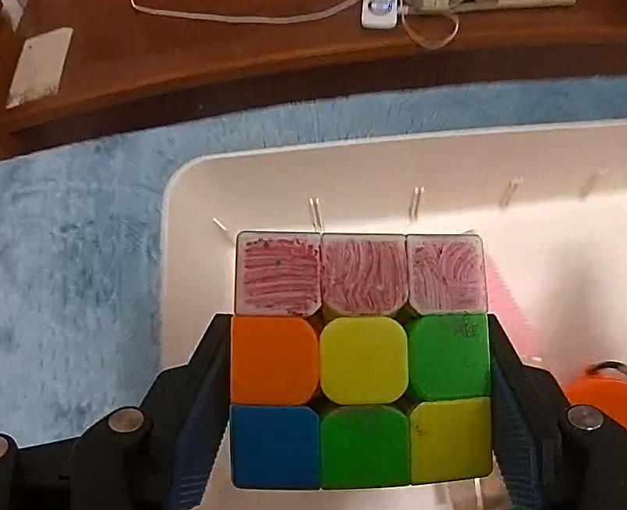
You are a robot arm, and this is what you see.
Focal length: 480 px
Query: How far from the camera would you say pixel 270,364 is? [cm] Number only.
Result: 10.1
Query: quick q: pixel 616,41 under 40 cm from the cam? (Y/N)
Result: N
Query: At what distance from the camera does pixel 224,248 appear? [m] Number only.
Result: 0.285
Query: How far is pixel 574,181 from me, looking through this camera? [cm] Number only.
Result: 26.4
